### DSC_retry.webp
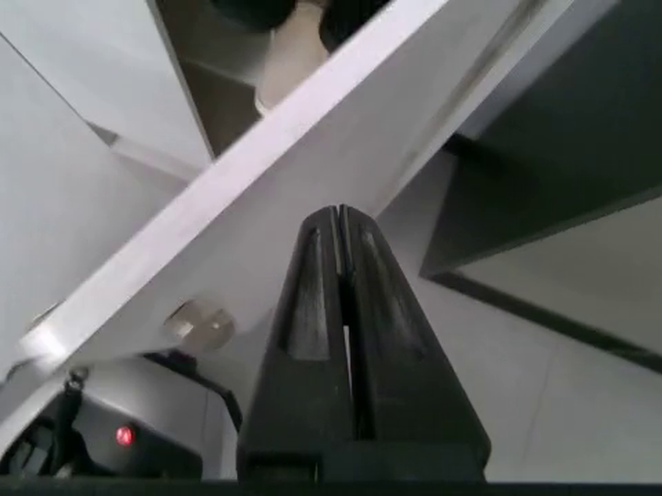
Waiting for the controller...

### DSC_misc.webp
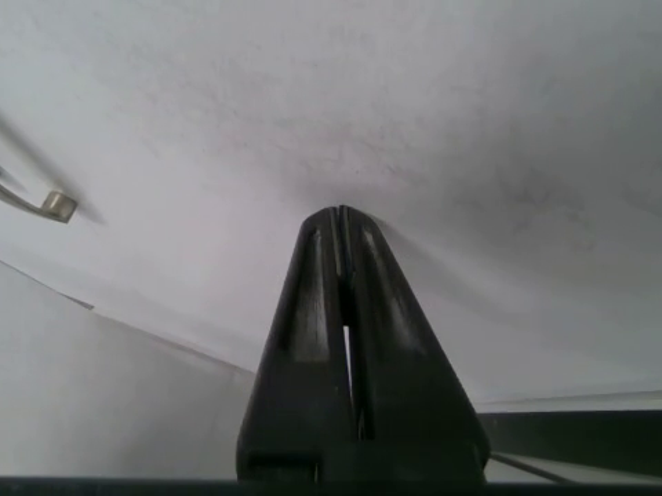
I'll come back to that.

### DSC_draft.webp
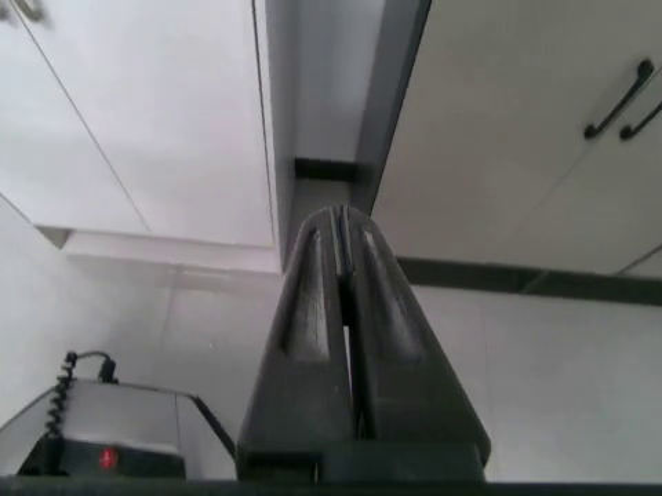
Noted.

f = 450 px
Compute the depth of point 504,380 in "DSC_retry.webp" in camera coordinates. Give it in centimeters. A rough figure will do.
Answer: 105
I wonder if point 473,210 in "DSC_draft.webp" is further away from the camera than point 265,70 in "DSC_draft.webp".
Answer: yes
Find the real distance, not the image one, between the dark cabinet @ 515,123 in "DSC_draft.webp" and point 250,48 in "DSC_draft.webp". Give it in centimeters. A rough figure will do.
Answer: 40
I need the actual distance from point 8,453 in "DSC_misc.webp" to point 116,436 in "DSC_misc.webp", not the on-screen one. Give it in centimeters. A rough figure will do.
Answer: 21
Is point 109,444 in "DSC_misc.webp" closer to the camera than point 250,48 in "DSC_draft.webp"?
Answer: no
